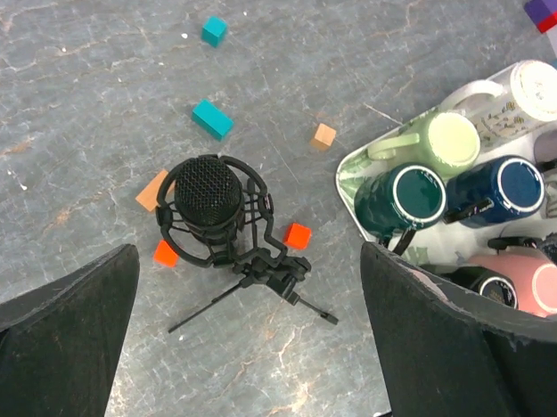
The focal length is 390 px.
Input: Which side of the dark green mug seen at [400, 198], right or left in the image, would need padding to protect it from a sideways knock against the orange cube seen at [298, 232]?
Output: left
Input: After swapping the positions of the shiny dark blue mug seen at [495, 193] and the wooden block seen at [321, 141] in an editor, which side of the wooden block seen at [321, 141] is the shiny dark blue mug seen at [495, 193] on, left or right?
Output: left
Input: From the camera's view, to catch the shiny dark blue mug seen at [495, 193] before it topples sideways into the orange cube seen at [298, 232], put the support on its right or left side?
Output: left
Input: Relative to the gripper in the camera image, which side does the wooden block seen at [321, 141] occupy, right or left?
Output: right
